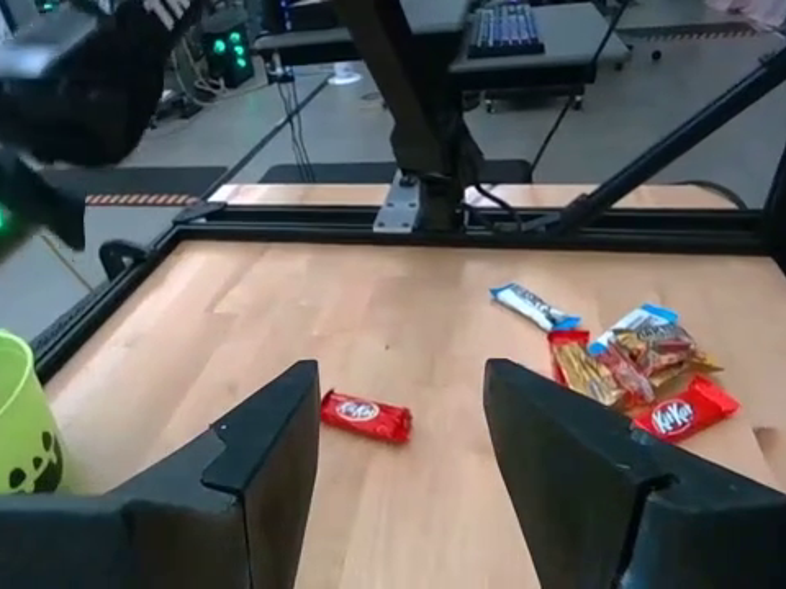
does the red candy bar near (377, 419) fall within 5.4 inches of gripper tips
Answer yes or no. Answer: no
